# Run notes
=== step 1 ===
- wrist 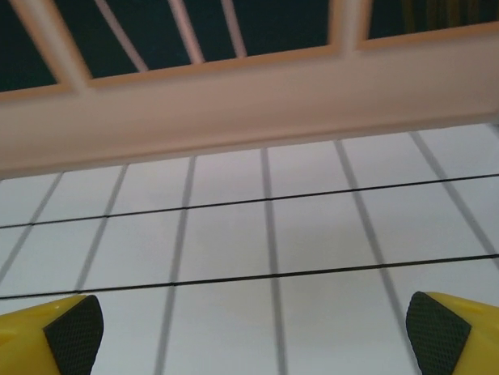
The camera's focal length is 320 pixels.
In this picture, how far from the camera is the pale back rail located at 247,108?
~444 mm
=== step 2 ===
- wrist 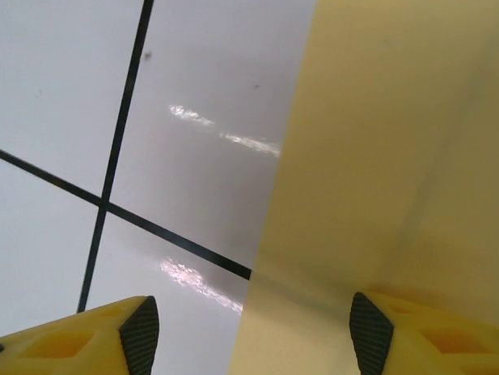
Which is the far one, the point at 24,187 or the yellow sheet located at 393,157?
The point at 24,187
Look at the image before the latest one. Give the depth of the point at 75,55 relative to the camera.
~392 mm
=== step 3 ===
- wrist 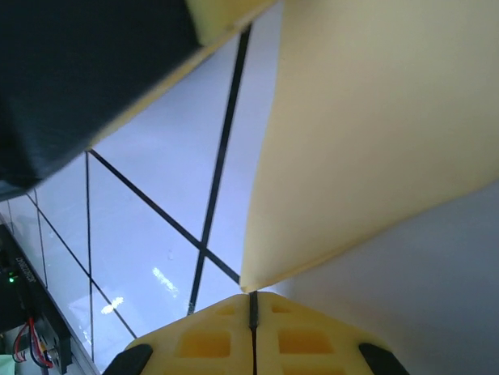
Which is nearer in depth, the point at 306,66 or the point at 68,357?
The point at 306,66
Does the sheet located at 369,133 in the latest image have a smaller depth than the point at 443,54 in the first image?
Yes
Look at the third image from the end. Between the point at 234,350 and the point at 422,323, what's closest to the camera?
The point at 422,323
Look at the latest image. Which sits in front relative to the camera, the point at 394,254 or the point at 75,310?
The point at 394,254
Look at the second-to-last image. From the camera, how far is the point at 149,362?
~86 mm
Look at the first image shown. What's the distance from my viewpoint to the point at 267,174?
~406 mm
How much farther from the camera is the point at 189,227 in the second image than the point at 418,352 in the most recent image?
36 mm
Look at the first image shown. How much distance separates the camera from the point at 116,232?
~369 mm
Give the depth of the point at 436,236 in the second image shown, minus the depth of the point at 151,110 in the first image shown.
-356 mm
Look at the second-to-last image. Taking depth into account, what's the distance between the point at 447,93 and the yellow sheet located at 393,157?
~20 mm
